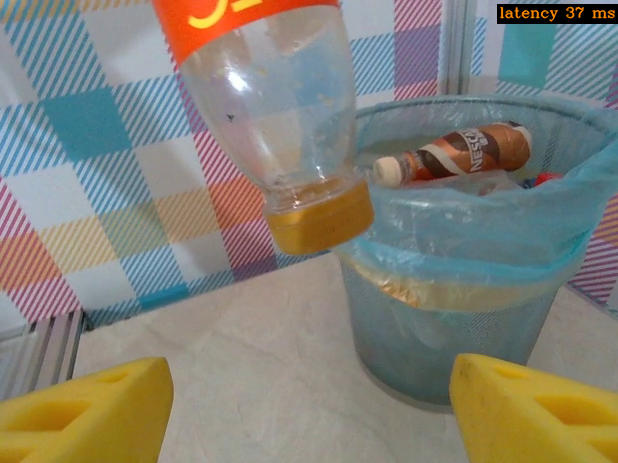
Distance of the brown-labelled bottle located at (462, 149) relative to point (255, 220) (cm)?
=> 39.5
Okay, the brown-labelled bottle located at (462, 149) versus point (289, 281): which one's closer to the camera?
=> brown-labelled bottle located at (462, 149)
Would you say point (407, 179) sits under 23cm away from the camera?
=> nope
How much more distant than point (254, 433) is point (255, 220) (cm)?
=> 25.6
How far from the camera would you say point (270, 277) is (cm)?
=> 65.8
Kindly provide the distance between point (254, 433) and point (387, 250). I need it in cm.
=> 28.7
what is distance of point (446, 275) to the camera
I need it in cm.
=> 27.1
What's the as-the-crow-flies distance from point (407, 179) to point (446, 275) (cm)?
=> 13.8
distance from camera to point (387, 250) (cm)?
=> 27.8
